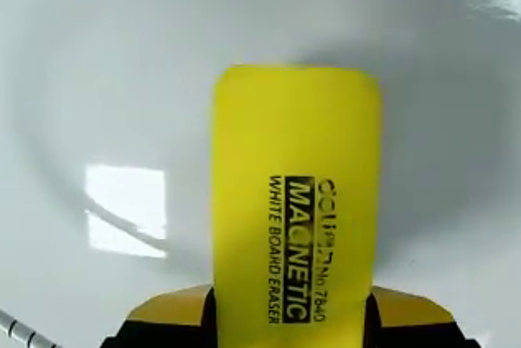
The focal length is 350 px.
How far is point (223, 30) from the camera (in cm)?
15.8
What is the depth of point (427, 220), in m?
0.166
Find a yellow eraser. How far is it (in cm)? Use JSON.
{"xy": [294, 129], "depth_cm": 8.9}
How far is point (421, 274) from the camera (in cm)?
16.8
